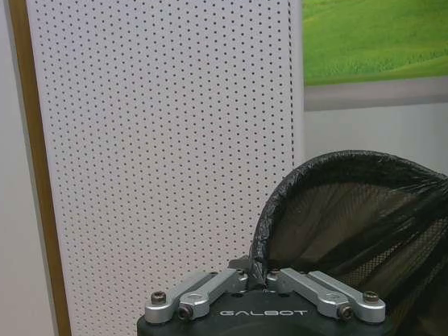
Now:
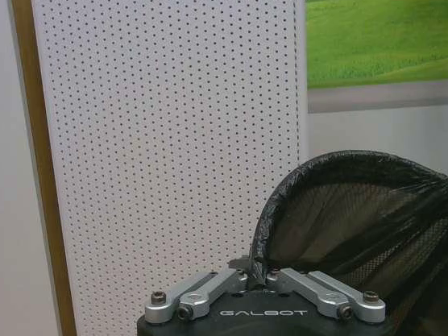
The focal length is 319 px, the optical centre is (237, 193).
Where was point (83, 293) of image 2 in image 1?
[76, 291]
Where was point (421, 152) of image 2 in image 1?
[431, 151]
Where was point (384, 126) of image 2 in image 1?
[393, 124]
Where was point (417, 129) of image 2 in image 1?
[428, 127]
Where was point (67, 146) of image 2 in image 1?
[60, 143]
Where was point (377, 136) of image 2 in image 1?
[385, 134]
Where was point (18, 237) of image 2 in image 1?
[15, 233]
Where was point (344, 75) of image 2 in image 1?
[351, 71]
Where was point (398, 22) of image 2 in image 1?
[408, 15]
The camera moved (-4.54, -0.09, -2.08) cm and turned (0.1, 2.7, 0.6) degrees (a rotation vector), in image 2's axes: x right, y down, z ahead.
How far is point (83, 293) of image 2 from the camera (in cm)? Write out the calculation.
In image 1: (76, 291)
Lens distortion: small
With the camera's turn undone = (76, 291) rotated by (-0.1, -2.7, -0.6) degrees = (58, 296)
Disparity in x = 58 - 83 = -25 px
Pixels from centre = 58 - 237 = -179 px
Depth = (focal length × move right - pixels from centre × move ahead) / disparity = (319 × (-4.54) - (-179) × (-2.08)) / (-25) = (-1448.26 - 372.32) / (-25) = -1820.58 / (-25) = 72.8 cm
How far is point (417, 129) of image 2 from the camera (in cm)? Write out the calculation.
In image 1: (428, 127)
Lens distortion: small
With the camera's turn undone = (428, 127) rotated by (-0.1, -2.7, -0.6) degrees = (407, 127)
Disparity in x = 407 - 417 = -10 px
Pixels from centre = 407 - 237 = 170 px
Depth = (focal length × move right - pixels from centre × move ahead) / disparity = (319 × (-4.54) - 170 × (-2.08)) / (-10) = (-1448.26 - (-353.6)) / (-10) = -1094.66 / (-10) = 109.5 cm
